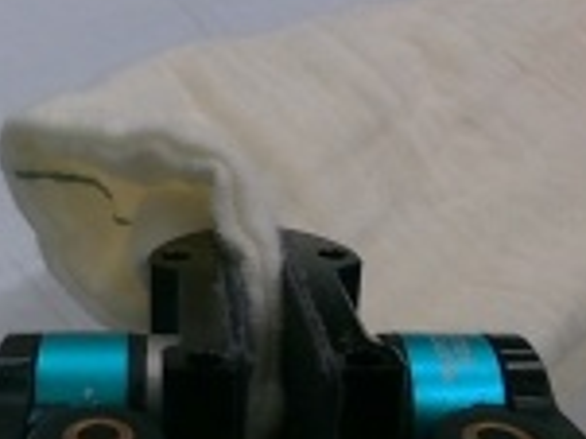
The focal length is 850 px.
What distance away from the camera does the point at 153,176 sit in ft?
0.37

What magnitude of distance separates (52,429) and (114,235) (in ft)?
0.18

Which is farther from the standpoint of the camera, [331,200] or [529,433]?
[331,200]

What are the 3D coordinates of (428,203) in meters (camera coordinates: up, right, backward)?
(0.003, 0.023, -0.155)

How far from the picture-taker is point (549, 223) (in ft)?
0.53

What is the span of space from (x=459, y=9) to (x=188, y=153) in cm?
9.7

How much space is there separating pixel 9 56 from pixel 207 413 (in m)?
0.19

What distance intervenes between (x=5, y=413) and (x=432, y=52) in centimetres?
12.5

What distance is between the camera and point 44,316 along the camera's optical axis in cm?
18.1

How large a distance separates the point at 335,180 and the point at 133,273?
1.63 inches

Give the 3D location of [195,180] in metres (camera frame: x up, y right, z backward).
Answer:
(0.005, -0.013, -0.113)

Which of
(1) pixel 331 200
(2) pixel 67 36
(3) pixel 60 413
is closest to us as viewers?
(3) pixel 60 413

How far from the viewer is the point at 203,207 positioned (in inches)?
4.48

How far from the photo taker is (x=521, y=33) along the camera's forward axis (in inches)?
7.39

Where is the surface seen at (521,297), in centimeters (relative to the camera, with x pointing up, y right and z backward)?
(-1.3, 3.6, -14.4)

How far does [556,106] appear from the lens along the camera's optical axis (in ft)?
0.59

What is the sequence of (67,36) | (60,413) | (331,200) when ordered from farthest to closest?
(67,36) > (331,200) > (60,413)

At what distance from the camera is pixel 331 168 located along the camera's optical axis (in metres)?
0.15

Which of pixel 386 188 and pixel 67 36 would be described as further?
pixel 67 36

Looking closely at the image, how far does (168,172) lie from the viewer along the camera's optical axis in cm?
11.3

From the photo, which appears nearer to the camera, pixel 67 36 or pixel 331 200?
pixel 331 200

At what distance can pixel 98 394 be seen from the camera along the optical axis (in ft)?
0.26

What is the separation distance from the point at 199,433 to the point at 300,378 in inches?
0.55
